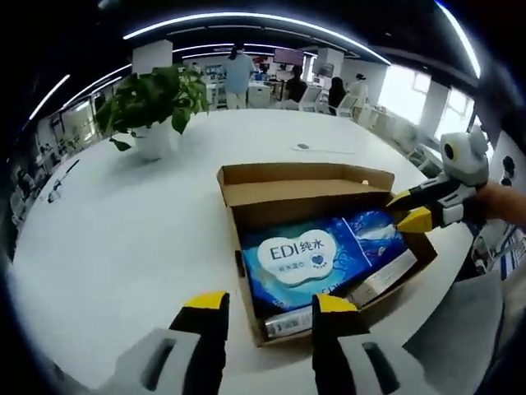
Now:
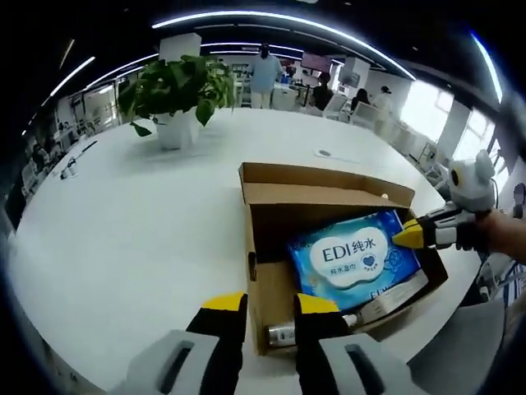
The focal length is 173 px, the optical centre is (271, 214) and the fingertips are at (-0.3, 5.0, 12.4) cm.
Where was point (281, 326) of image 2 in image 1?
[276, 318]
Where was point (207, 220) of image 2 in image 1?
[193, 227]
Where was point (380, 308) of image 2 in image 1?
[371, 290]
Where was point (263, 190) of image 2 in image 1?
[243, 191]
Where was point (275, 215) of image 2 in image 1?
[257, 214]
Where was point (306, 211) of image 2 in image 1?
[286, 207]
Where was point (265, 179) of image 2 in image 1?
[245, 180]
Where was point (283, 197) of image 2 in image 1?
[263, 195]
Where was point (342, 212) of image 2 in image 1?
[324, 203]
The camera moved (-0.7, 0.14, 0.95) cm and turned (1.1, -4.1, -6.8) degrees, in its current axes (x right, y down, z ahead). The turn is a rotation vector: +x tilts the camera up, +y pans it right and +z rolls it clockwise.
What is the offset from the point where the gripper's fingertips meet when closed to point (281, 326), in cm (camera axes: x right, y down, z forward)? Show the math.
In image 1: (276, 318)
Lens distortion: too large to triangulate
Depth by eye ≈ 15.9 cm
Right of the camera ≈ 1.1 cm
Down from the camera ≈ 12.0 cm
Offset = (right, down, depth) - fingertips = (1.1, 12.0, 15.9) - (-0.3, 5.0, 12.4) = (1.4, 7.0, 3.5) cm
Between the fingers? no
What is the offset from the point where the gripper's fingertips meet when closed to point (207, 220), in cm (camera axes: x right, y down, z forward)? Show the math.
In image 1: (193, 227)
Lens distortion: small
Corrected for the turn = (193, 227) rotated by (-1.1, 4.1, 6.8) degrees = (206, 222)
Parallax in y = 222 - 220 = 2 px, too small to triangulate
Depth by eye ≈ 28.3 cm
Right of the camera ≈ -10.9 cm
Down from the camera ≈ 1.1 cm
Offset = (right, down, depth) - fingertips = (-10.9, 1.1, 28.3) - (-0.3, 5.0, 12.4) = (-10.6, -3.9, 15.9) cm
Between the fingers? no
